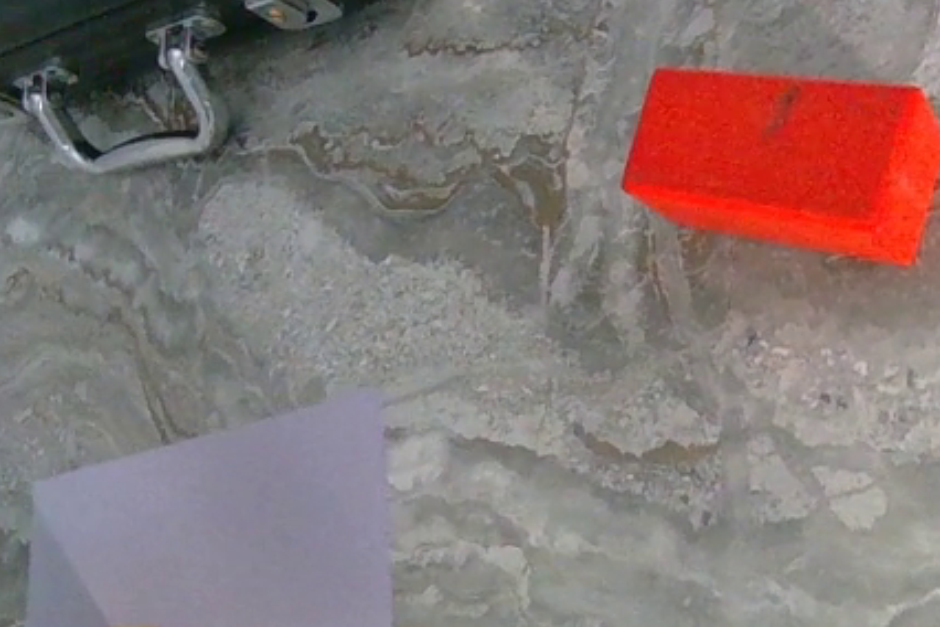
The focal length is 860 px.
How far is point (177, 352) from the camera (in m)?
0.32
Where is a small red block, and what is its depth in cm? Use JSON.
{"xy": [821, 164], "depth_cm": 16.9}
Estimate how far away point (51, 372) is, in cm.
36.3
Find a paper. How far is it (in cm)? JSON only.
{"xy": [243, 539], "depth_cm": 28.1}
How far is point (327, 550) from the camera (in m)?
0.26
